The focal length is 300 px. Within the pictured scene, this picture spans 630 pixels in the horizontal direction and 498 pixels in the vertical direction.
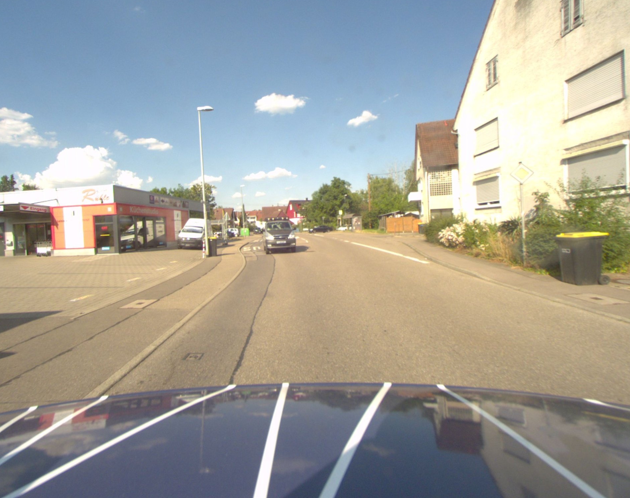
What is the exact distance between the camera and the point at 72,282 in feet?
30.6

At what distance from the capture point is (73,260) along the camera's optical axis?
16.0m

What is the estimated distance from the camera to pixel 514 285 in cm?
822

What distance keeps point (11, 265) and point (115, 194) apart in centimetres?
701

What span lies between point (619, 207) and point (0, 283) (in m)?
18.5

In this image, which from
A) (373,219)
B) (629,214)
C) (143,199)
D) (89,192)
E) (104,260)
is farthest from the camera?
(373,219)

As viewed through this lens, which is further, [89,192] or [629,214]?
[89,192]

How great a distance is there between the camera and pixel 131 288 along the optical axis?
831 cm

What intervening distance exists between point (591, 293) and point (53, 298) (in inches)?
486

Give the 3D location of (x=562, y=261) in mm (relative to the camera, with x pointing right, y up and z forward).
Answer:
(5248, -231, 7068)

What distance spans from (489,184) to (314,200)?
184 feet

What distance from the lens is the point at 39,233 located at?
21.1 metres

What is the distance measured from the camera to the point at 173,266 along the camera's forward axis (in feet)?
43.0

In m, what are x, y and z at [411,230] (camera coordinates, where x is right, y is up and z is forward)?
(11.09, 2.21, 36.89)

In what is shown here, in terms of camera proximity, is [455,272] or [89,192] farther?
[89,192]

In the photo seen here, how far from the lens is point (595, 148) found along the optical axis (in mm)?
10288

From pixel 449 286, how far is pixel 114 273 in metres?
11.7

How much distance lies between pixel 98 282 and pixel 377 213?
42.3 metres

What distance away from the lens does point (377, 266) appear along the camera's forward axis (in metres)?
12.5

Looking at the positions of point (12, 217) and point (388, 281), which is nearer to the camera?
point (388, 281)

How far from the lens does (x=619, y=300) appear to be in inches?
254

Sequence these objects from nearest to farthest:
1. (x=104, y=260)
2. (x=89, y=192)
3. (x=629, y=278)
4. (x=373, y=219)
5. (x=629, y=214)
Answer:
(x=629, y=278), (x=629, y=214), (x=104, y=260), (x=89, y=192), (x=373, y=219)

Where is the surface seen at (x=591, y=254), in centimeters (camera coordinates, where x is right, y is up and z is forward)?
(551, -9, 671)
